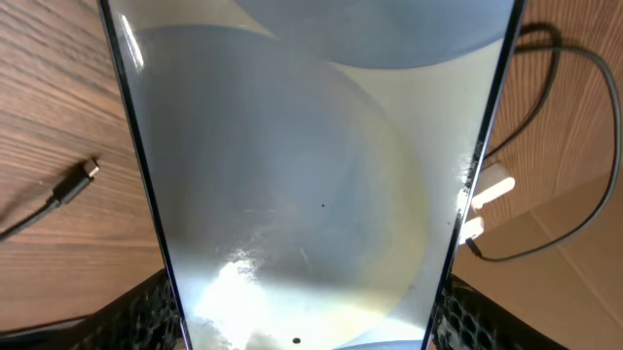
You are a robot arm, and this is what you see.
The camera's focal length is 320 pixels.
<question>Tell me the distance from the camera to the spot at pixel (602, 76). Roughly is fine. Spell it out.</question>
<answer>Twelve inches.</answer>
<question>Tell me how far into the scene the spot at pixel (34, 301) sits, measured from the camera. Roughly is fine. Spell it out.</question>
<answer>Eleven inches.</answer>
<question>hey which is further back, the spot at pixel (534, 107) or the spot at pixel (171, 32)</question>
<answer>The spot at pixel (534, 107).</answer>
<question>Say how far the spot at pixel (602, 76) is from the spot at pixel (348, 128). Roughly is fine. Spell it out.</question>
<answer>Fourteen inches.</answer>
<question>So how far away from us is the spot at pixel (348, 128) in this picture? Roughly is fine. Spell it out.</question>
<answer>Three inches.</answer>
